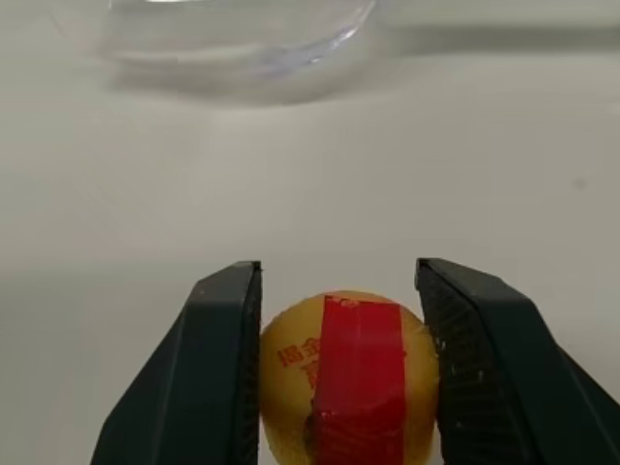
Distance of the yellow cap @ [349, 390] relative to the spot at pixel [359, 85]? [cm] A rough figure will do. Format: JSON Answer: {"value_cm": 15}
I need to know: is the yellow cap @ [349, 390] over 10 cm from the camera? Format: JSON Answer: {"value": false}
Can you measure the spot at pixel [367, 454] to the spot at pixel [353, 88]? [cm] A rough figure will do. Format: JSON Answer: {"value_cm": 15}
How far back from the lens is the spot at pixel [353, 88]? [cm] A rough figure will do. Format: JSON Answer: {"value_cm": 21}
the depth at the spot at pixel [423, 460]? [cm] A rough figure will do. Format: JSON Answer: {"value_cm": 9}
